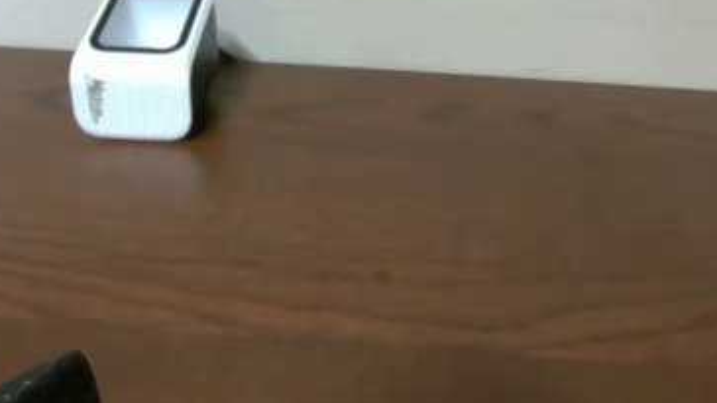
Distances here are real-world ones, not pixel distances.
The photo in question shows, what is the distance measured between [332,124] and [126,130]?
15.3cm

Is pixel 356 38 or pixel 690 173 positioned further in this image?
pixel 356 38

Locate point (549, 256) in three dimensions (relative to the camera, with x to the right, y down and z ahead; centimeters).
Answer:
(11.4, 3.3, 37.6)

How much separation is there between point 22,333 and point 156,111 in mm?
190

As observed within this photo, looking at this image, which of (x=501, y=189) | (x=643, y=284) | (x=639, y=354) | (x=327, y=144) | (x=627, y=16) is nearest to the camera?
(x=639, y=354)

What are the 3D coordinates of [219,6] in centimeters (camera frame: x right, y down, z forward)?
(-12.6, -17.8, 58.4)

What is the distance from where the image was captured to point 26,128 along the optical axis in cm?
49.9

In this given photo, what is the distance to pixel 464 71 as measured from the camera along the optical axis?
592 mm

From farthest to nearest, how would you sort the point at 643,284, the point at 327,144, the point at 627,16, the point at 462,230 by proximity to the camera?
1. the point at 627,16
2. the point at 327,144
3. the point at 462,230
4. the point at 643,284

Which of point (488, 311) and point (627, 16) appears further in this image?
point (627, 16)

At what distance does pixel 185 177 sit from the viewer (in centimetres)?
44.4

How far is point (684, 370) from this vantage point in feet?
0.999

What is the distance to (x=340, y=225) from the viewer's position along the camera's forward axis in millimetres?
402

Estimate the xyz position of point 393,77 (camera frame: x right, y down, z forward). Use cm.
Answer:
(3.4, -11.5, 58.6)

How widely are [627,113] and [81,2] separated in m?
0.506

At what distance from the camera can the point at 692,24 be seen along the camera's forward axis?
0.541m

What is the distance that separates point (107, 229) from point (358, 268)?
15.6 centimetres

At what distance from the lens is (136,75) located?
452 mm

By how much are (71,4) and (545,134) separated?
0.447 m

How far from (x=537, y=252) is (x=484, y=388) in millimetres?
111

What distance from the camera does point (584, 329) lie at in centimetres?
32.7

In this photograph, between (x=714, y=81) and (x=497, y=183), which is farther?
(x=714, y=81)

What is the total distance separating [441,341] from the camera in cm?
32.1
